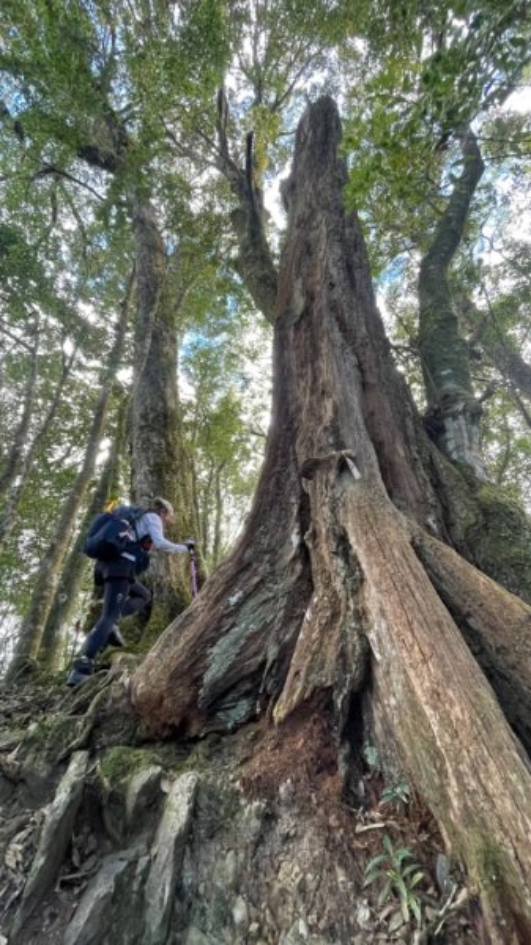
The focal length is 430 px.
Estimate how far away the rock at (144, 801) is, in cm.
221.3
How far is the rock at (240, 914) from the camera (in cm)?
176.0
